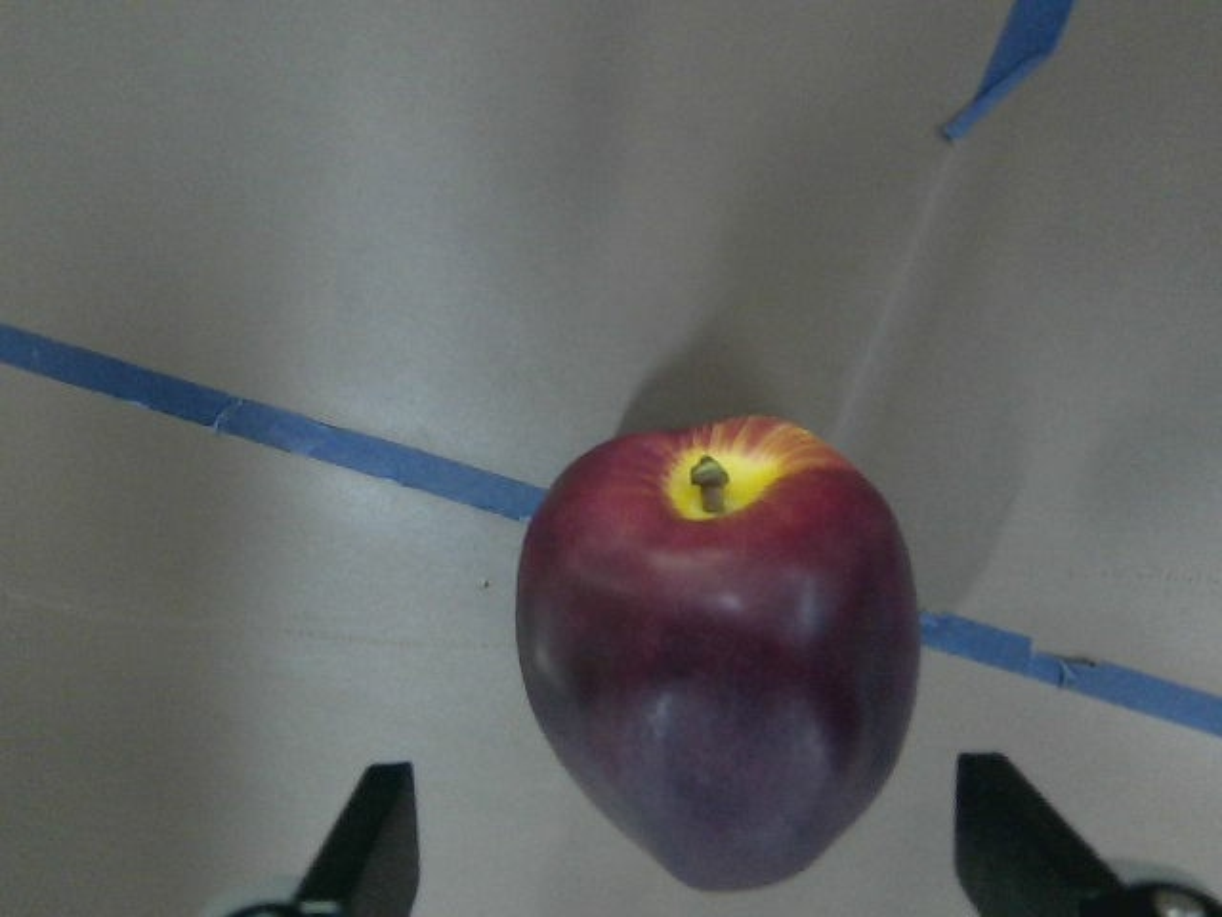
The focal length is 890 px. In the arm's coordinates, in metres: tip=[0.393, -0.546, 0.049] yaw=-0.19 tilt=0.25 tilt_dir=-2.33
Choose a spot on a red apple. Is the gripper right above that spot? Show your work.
Red apple: pixel (718, 635)
Going straight down, the gripper lands at: (680, 778)
Error right in the image ≈ 0.006 m
Error up in the image ≈ 0.036 m
Image right, in the arm's axes = (cos(yaw), sin(yaw)) = (cos(-0.19), sin(-0.19)) = (0.982, -0.189)
Image up, in the arm's axes = (-sin(yaw), cos(yaw)) = (0.189, 0.982)
Move = error right × image right + error up × image up = 0.006 × (0.982, -0.189) + 0.036 × (0.189, 0.982) = (0.013, 0.034) m
New position = tip + move = (0.393, -0.546) + (0.013, 0.034) = (0.406, -0.512) m
Distance to move = √(0.013² + 0.034²) = 0.036 m
Lined up (within 0.02 m)? 0.036 ≥ 0.02, so no
